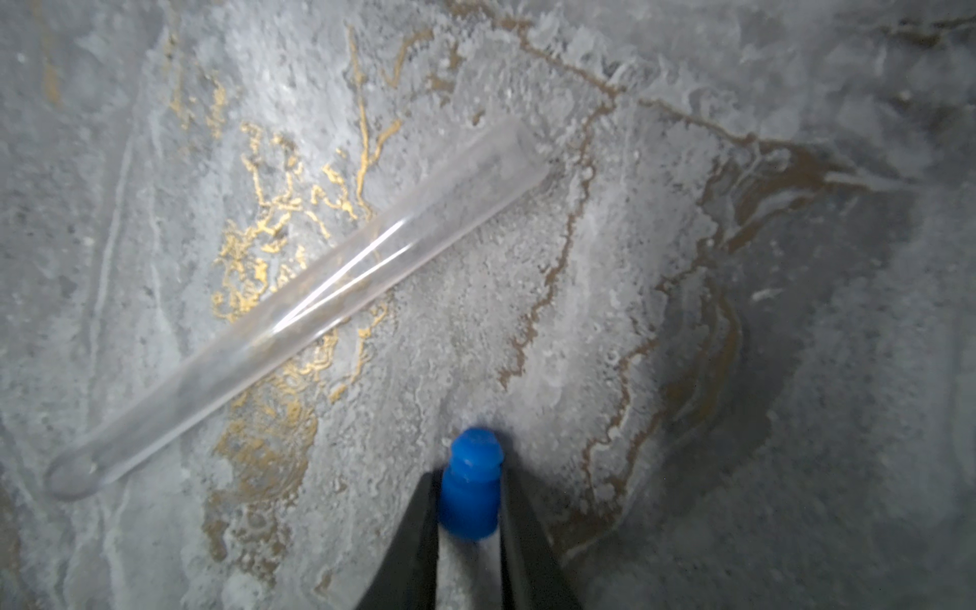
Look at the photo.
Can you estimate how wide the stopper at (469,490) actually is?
1.5 cm
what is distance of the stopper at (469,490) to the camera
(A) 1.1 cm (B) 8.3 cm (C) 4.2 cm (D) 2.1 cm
(B)
